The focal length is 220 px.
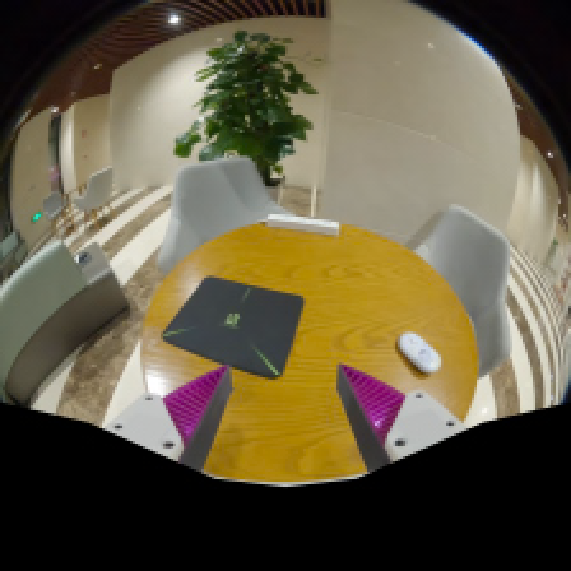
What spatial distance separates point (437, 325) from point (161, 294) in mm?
654

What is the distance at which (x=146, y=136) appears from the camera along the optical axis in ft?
9.461

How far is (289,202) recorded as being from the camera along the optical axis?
2.972m

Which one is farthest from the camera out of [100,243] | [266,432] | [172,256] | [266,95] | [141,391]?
[100,243]

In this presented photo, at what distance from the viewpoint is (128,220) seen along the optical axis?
2482mm

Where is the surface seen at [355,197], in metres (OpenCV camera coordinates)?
(0.362, -0.453, 1.061)

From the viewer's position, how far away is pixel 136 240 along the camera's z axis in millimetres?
2060

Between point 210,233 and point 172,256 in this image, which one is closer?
point 172,256

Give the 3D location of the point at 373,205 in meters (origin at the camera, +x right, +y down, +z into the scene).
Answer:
(0.467, -0.424, 1.075)

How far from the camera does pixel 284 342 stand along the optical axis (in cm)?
39.3

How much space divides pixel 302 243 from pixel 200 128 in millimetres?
1403

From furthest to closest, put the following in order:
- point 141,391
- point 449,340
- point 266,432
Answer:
point 141,391, point 449,340, point 266,432

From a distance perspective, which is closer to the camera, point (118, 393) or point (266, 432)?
point (266, 432)

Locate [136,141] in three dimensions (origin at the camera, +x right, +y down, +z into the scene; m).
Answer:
(-2.999, -2.872, 2.935)

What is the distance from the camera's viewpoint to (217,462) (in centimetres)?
22.9

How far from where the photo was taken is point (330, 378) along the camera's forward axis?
0.345 meters

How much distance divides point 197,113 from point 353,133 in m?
3.335

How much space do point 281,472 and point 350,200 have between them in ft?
3.793

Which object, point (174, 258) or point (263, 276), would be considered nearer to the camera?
point (263, 276)

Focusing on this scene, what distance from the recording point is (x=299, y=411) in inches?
11.85

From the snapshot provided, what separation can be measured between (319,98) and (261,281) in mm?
3361

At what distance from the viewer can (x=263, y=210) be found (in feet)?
4.019

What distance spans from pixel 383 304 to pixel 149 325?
520mm
